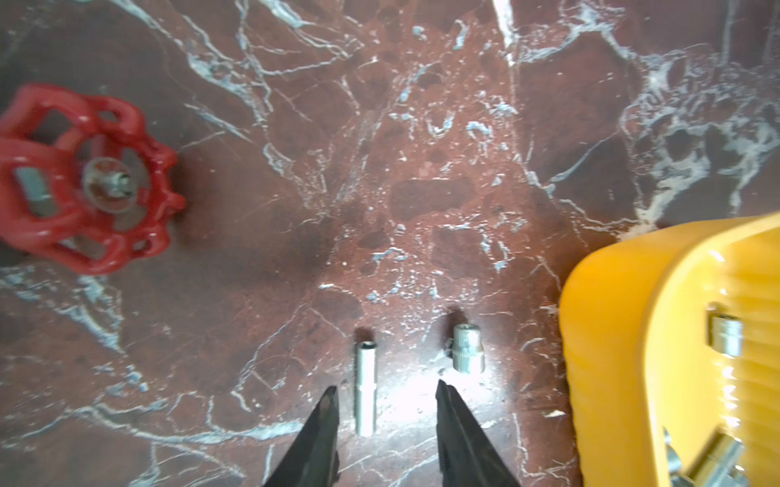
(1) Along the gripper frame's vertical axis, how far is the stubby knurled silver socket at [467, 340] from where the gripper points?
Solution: 31 mm down
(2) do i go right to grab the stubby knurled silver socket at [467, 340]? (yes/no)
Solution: yes
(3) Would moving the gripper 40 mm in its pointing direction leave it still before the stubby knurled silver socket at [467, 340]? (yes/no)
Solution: yes
